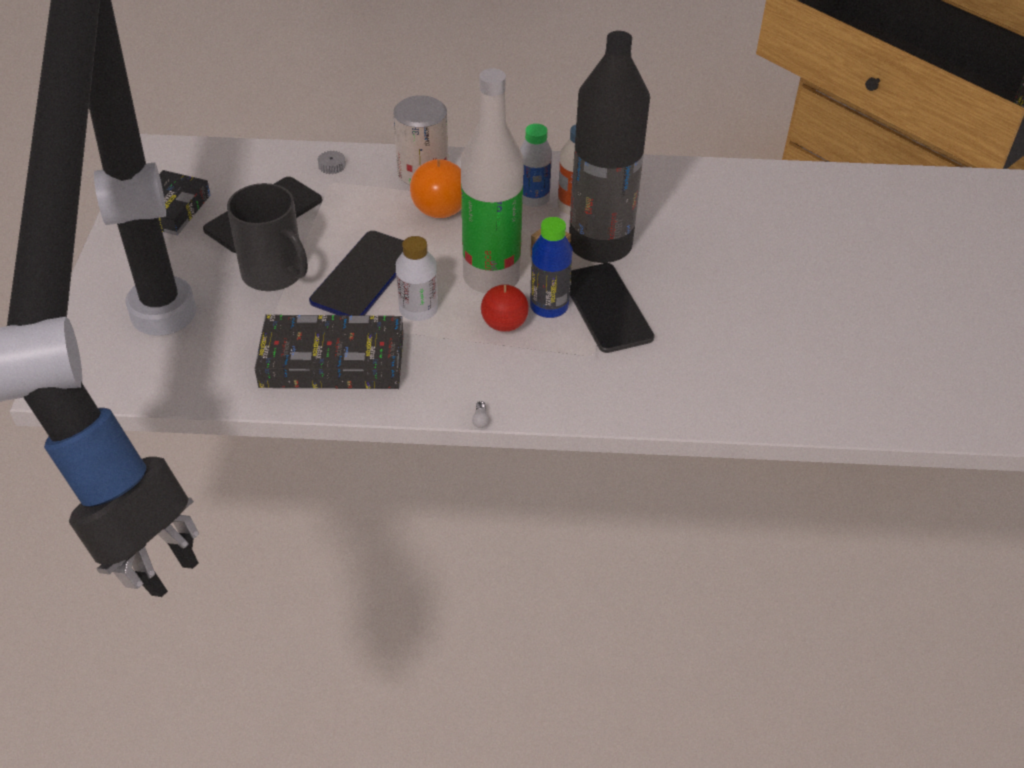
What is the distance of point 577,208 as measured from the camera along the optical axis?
5.029ft

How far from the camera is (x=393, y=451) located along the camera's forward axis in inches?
97.15

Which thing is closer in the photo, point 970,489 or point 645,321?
point 645,321

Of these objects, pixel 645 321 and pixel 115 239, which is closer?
pixel 645 321

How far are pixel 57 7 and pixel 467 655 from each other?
1345 mm

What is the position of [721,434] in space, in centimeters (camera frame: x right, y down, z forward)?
(24.4, 5.9, 137.4)

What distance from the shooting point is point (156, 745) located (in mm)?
2016

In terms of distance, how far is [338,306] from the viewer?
1498 mm

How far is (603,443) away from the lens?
137.7 cm

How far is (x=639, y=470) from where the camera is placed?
2444 mm

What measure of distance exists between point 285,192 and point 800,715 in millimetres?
1285

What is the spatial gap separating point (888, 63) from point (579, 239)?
1.128 metres

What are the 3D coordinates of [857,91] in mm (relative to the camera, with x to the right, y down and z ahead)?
(718, -608, 2446)

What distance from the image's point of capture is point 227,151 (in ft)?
5.681

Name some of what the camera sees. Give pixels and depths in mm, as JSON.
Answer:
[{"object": "bottle", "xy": [536, 166], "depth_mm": 1603}]

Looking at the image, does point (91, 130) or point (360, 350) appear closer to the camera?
point (360, 350)

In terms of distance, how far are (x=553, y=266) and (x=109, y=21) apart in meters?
0.571

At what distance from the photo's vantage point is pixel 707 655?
2152 millimetres
